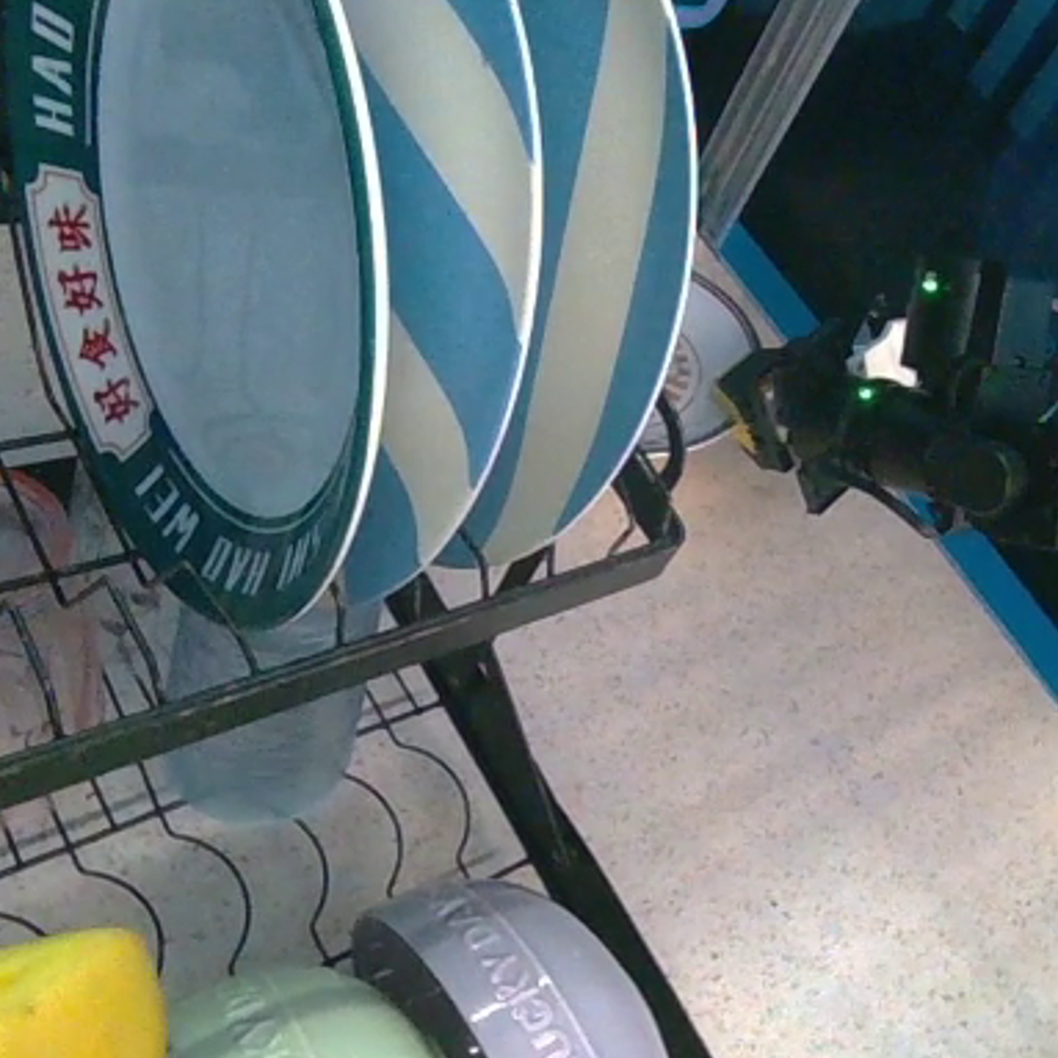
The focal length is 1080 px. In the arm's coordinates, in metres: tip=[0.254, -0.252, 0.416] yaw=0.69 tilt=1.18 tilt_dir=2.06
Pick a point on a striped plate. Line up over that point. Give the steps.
Striped plate: pixel (435, 20)
Going straight down, the gripper lands: below the image
Offset right in the image: about -0.046 m
Offset up in the image: about 0.216 m
Image right, in the arm's axes = (cos(yaw), sin(yaw)) = (cos(0.69), sin(0.69)) = (0.771, 0.637)
Image up, in the arm's axes = (-sin(yaw), cos(yaw)) = (-0.637, 0.771)
Move = offset right * image right + offset up * image up = -0.046 * (0.771, 0.637) + 0.216 * (-0.637, 0.771) = (-0.173, 0.137) m
Goal = tip + move = (0.254, -0.252) + (-0.173, 0.137) = (0.081, -0.115) m
Length of the move = sqrt((-0.173)^2 + 0.137^2) = 0.221 m
Lined up to begin with (within 0.02 m)? 0.221 >= 0.02, so no
